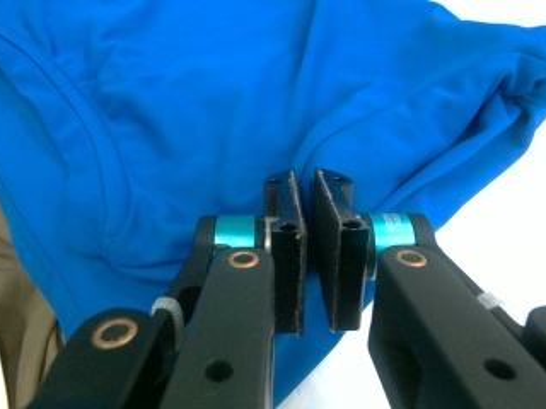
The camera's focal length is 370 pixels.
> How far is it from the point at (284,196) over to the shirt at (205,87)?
about 9.8 centimetres
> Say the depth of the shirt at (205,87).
about 17.6 centimetres
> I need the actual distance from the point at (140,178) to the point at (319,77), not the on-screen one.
about 9.6 centimetres
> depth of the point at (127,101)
about 17.1 centimetres
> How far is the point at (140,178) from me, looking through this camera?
about 16.1 centimetres
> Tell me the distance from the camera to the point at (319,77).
about 17.9 centimetres
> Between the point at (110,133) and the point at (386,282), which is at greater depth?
the point at (110,133)
